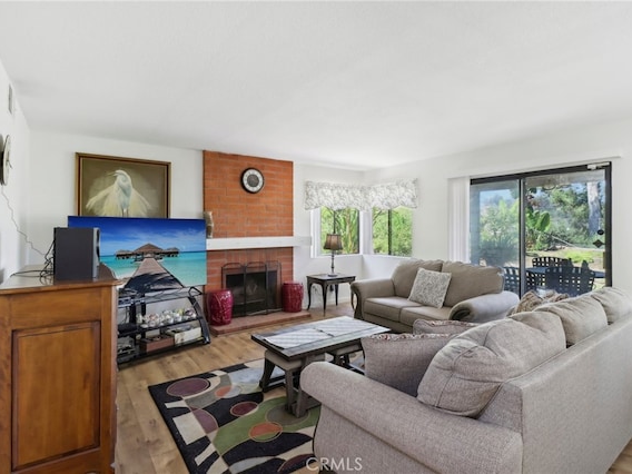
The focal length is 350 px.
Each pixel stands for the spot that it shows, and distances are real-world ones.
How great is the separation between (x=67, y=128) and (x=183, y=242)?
161cm

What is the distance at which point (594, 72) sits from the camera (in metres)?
2.32

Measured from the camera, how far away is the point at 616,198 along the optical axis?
341cm

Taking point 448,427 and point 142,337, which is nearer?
point 448,427

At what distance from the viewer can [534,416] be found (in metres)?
1.16

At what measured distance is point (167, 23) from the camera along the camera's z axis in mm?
1787

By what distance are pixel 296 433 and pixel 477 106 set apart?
2854 millimetres

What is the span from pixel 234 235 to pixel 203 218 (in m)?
0.48

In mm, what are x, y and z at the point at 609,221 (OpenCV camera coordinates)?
(2927, -150, 3477)

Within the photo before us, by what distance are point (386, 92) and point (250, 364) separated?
2649 mm

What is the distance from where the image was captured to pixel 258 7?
5.41ft

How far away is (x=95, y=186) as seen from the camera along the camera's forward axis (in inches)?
155

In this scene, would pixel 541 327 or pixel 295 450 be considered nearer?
pixel 541 327

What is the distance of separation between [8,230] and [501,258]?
16.0ft

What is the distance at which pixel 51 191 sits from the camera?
375 centimetres

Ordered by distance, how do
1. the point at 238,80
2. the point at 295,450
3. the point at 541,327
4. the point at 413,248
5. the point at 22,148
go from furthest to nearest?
the point at 413,248 → the point at 22,148 → the point at 238,80 → the point at 295,450 → the point at 541,327

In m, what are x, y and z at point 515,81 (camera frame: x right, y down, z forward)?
(1.40, -1.09, 2.45)

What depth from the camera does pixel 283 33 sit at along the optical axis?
187cm

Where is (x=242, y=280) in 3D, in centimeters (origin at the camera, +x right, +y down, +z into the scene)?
(-104, 62, 492)

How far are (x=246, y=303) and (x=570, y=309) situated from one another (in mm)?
3953

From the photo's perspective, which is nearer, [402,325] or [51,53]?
[51,53]

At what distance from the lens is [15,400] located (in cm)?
148

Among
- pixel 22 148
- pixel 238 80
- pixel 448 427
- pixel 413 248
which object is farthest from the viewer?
pixel 413 248
